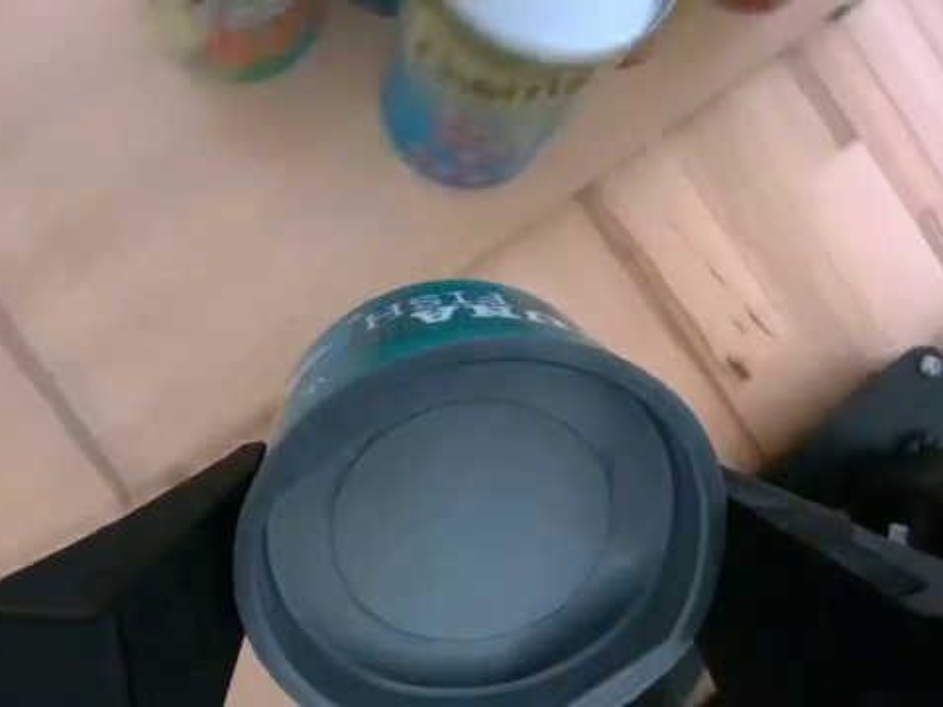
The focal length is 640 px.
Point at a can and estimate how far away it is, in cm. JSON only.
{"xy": [482, 529], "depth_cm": 8.8}
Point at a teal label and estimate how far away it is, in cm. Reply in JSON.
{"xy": [431, 315], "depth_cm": 8.5}
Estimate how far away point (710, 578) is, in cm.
8.6
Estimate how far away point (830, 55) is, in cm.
31.9
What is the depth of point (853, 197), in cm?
31.6
